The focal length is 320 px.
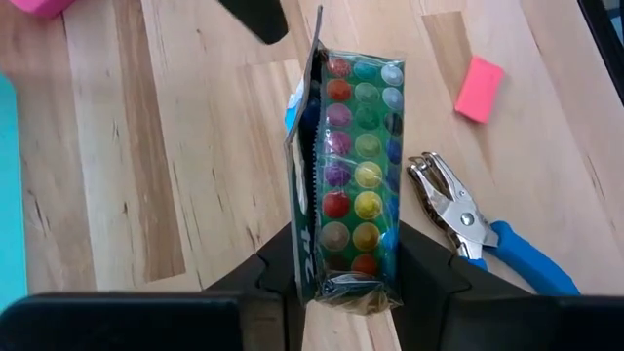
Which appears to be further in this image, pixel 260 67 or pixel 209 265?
pixel 260 67

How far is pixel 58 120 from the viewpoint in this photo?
0.567 feet

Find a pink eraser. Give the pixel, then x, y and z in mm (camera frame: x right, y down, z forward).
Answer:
(479, 88), at (110, -60, 209)

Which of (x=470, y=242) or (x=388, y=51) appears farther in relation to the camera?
(x=388, y=51)

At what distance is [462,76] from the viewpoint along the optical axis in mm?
215

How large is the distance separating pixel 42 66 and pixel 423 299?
228mm

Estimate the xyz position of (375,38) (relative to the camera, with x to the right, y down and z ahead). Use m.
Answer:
(0.042, -0.094, 0.211)

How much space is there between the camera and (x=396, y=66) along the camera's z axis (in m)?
0.091

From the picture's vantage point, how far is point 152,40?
7.47 inches

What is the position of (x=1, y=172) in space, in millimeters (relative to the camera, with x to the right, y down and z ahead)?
(-157, -3, 157)

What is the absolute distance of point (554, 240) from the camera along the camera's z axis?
19.8cm

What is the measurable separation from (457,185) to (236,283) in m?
0.156

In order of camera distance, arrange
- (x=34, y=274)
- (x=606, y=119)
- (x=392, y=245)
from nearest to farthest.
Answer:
(x=392, y=245) < (x=34, y=274) < (x=606, y=119)

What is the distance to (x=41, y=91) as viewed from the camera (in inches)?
6.89

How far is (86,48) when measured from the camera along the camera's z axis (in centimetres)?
18.3

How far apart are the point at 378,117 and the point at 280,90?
0.120 metres

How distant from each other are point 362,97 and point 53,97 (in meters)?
0.184

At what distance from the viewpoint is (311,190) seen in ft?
0.271

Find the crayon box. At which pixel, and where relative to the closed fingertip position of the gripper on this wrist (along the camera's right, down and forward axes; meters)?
(347, 175), offset (-0.001, -0.020, -0.027)
